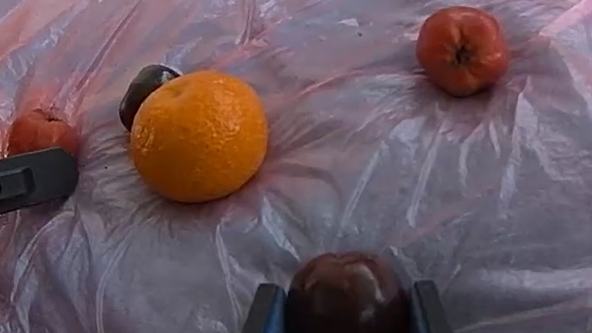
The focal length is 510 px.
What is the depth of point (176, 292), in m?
0.132
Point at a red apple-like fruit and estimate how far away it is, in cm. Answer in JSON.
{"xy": [348, 303], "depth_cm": 10.8}
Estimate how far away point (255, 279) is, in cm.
13.2
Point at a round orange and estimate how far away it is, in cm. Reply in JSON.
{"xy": [201, 128], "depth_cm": 14.6}
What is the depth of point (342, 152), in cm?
15.8
